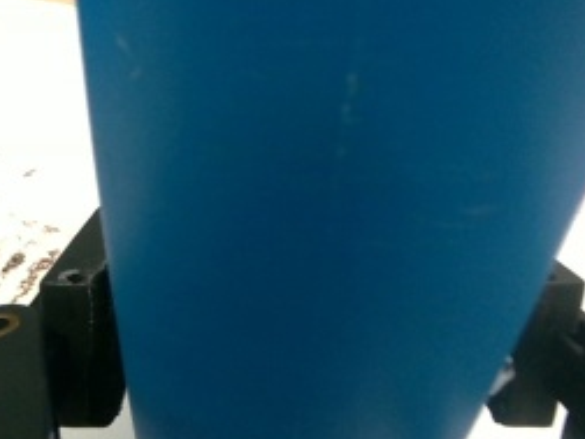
Input: How far back from the lens is the spot at (31, 3)? No need to be exact. Say it as you would aloud.
Output: four hundred ten millimetres
Input: Let me check the distance from the spot at (31, 3) to the spot at (26, 66). No need to be exact. Say it as you would aloud.
Output: one hundred forty-four millimetres
Input: What distance separates the spot at (42, 402) from the camera? No need to be exact. Say it as you would aloud.
Output: fifty-three millimetres
Input: Let me know the depth of the spot at (82, 198). No need to be exact. Say it as you would aloud.
Output: two hundred eleven millimetres
Input: How far away does the spot at (77, 145) sit from the point where this was shot? No need to be exact. Say it as you would aloud.
Output: two hundred forty-three millimetres
Input: Tell me the distance from the viewpoint to the spot at (26, 66). No need to be exact. Say it as you would aloud.
Output: three hundred nine millimetres
Input: The spot at (17, 249): how much farther than the spot at (1, 375)? No need to be exact. Say it as you would aloud.
Output: one hundred twenty-seven millimetres
Input: If you measured straight from the spot at (17, 249) to the spot at (1, 375) with a ruler, what would you get? No need to be exact. Say it as you would aloud.
Output: one hundred forty-six millimetres
